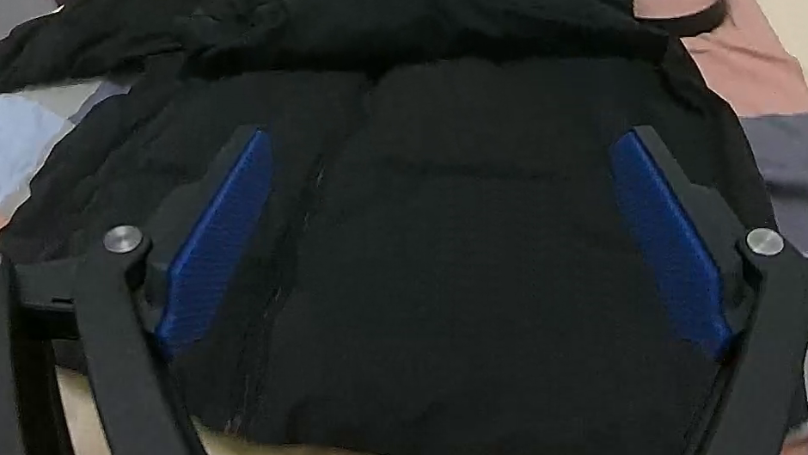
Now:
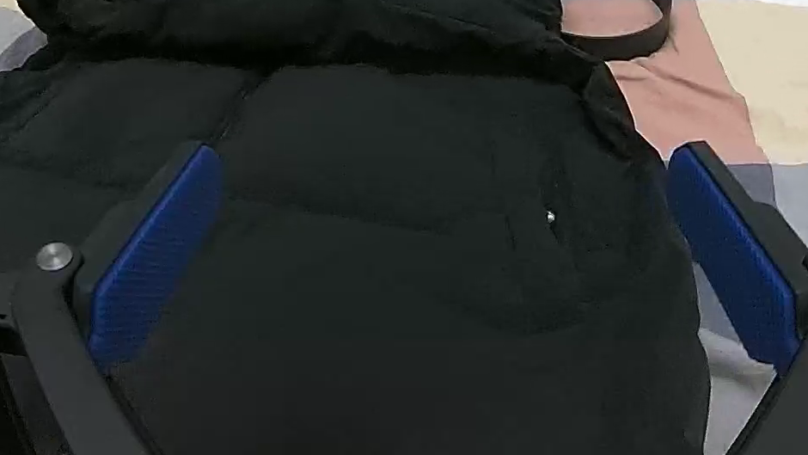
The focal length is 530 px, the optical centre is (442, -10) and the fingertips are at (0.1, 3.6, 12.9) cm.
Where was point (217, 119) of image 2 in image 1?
[342, 116]
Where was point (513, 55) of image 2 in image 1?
[599, 38]
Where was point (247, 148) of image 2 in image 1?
[371, 137]
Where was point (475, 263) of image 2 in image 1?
[590, 207]
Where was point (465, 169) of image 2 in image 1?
[570, 135]
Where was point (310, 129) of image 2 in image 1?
[432, 114]
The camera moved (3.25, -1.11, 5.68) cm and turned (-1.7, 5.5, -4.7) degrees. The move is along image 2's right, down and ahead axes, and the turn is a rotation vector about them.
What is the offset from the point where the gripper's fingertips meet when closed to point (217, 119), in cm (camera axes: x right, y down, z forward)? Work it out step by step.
Same point in image 1: (342, 116)
Lens distortion: too large to triangulate
Depth ≈ 32.2 cm
Right of the camera ≈ -14.9 cm
Down from the camera ≈ 8.6 cm
From the fingertips = (right, down, depth) − fingertips = (-14.9, 8.6, 32.2) − (0.1, 3.6, 12.9) = (-15.0, 5.0, 19.3) cm
Would closing now pinch that exact spot? no
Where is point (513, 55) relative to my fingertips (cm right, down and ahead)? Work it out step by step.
Same point in image 1: (599, 38)
Lens distortion: too large to triangulate
Depth ≈ 38.0 cm
Right of the camera = (x − centre x) × depth / focal length = (513 − 442) × 38.0 / 530 = 5.1 cm
Down from the camera = (y − centre y) × depth / focal length = (55 − (-10)) × 38.0 / 530 = 4.7 cm
From the fingertips = (right, down, depth) − fingertips = (5.1, 4.7, 38.0) − (0.1, 3.6, 12.9) = (5.0, 1.1, 25.1) cm
Would closing now pinch that exact spot? no
